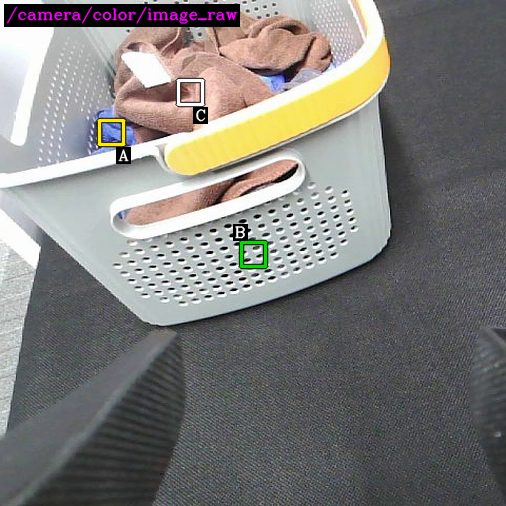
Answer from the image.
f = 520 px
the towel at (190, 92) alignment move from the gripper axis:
Left 10.9 centimetres, then up 2.5 centimetres
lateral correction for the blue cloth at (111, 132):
Left
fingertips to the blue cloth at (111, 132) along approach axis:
39.3 centimetres
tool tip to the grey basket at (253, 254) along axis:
24.6 centimetres
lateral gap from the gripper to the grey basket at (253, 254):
Left 4.9 centimetres
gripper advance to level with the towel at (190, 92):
35.3 centimetres
